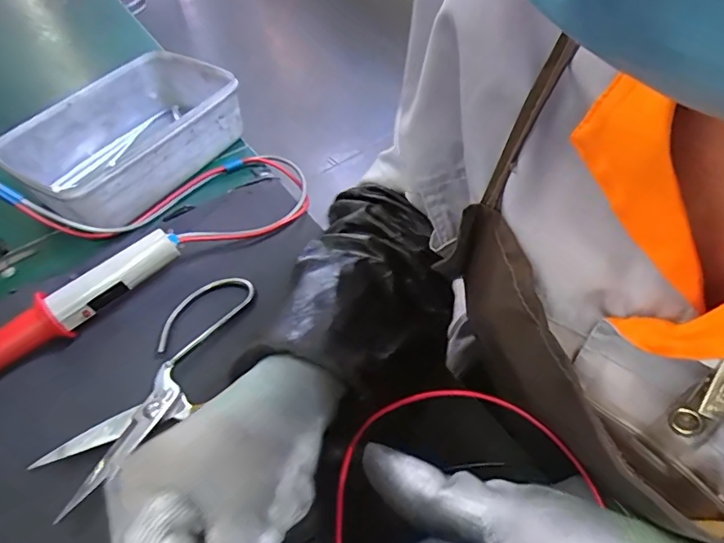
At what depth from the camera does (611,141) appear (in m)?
0.167

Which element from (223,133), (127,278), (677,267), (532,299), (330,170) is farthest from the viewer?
(330,170)

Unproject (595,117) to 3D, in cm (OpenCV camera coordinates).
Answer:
(8.2, -5.4, 17.2)

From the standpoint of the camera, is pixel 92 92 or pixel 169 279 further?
pixel 92 92

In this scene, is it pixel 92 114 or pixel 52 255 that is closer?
pixel 52 255

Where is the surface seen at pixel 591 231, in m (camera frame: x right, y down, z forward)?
(0.093, -0.016, 0.199)

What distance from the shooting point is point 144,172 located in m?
0.479

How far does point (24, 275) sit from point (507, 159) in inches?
18.02

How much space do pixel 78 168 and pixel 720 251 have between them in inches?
23.60

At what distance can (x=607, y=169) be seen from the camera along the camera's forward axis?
171mm

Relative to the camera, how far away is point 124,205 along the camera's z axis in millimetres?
481

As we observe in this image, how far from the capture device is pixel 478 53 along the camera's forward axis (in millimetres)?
209

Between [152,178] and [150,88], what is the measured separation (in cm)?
16.6

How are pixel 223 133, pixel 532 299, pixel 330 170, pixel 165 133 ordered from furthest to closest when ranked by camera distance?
pixel 330 170 > pixel 223 133 > pixel 165 133 > pixel 532 299

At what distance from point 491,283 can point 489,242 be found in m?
0.019

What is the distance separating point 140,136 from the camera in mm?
599

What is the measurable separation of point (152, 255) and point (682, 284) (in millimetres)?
380

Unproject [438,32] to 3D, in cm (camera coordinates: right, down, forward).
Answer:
(3.5, -11.0, 22.5)

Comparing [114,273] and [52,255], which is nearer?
[114,273]

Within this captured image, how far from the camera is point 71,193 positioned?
431mm

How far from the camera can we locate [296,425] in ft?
0.685

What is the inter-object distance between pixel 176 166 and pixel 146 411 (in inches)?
10.32

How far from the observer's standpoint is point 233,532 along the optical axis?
0.179 metres
